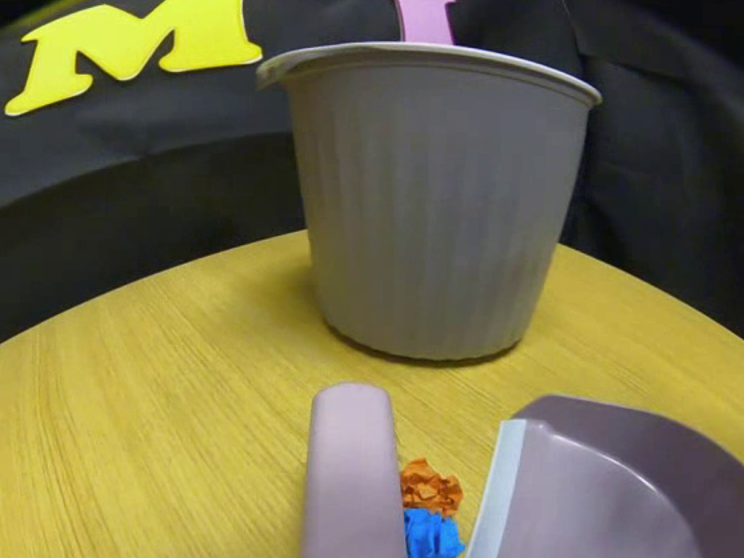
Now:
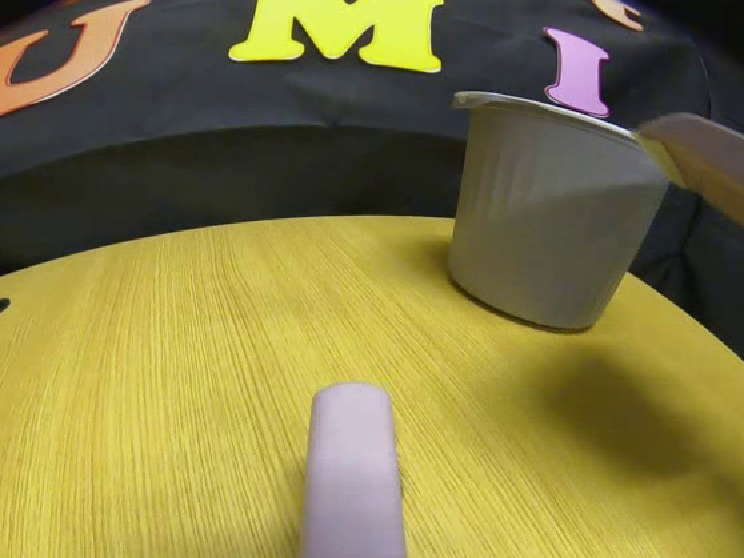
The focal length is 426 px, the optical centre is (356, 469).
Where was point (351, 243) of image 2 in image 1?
[196, 301]
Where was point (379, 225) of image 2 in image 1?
[230, 262]
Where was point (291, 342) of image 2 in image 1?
[129, 510]
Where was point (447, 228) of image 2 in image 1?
[304, 245]
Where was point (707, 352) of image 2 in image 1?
[667, 320]
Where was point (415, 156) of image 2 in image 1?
[249, 165]
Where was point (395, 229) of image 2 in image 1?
[250, 261]
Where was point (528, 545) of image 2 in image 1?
out of view
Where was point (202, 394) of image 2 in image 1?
out of view
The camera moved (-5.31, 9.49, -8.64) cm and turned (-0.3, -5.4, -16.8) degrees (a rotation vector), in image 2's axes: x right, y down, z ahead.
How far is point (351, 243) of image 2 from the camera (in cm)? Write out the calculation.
Match in image 1: (196, 301)
Lens distortion: too large to triangulate
Depth by eye ≈ 43.1 cm
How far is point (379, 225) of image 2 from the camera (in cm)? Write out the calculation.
Match in image 1: (230, 262)
Lens distortion: too large to triangulate
Depth by eye ≈ 48.0 cm
